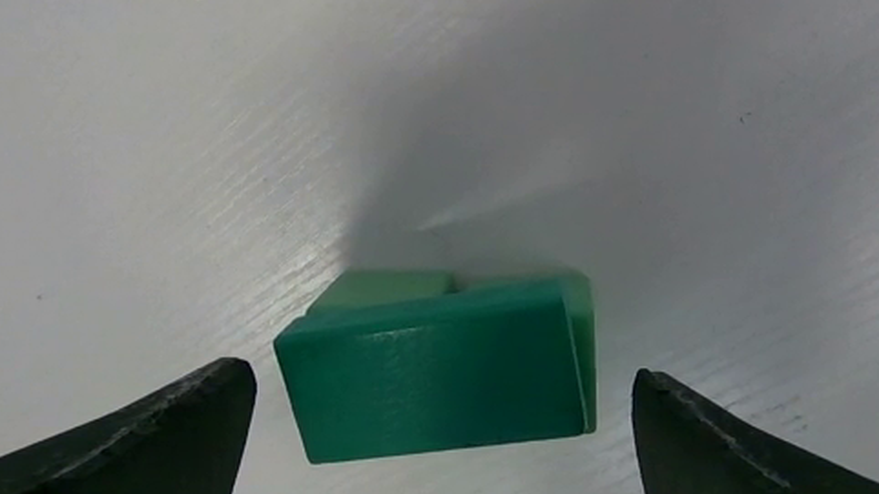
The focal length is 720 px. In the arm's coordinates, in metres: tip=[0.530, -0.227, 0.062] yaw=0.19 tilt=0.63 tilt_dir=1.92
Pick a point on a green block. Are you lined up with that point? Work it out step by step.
Green block: at (431, 378)
Going straight down, the gripper lands at: (437, 382)
Offset right in the picture ≈ 0.000 m
Offset up in the picture ≈ 0.004 m
Picture right, in the arm's axes = (cos(yaw), sin(yaw)) = (cos(0.19), sin(0.19)) = (0.982, 0.189)
Picture up, in the arm's axes = (-sin(yaw), cos(yaw)) = (-0.189, 0.982)
Move = offset right * picture right + offset up * picture up = 0.000 * (0.982, 0.189) + 0.004 * (-0.189, 0.982) = (-0.001, 0.004) m
Goal = tip + move = (0.530, -0.227) + (-0.001, 0.004) = (0.529, -0.223) m
Distance to move = sqrt((-0.001)^2 + 0.004^2) = 0.004 m
Lined up (within 0.02 m)? 0.004 < 0.02, so yes
